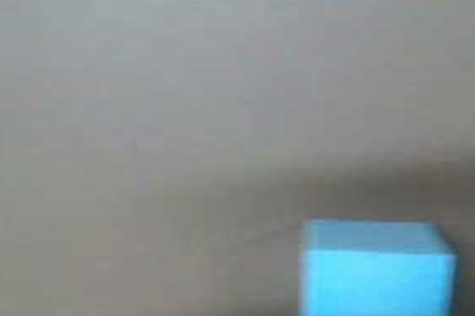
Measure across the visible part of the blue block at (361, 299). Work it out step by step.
Physical size ≈ 6.0 cm
Edge pixels: (301, 297), (449, 302)
Apparent size = √((449 - 301)² + (302 - 297)²) = 148 px
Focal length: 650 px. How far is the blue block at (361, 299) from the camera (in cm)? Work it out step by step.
Depth = focal length × physical size / apparent size = 650 × 6.0 / 148 = 26.4 cm
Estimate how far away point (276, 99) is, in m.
0.322
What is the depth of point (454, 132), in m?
0.318
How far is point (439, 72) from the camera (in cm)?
31.2
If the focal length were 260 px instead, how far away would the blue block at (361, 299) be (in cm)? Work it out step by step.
Depth = focal length × physical size / apparent size = 260 × 6.0 / 148 = 10.5 cm
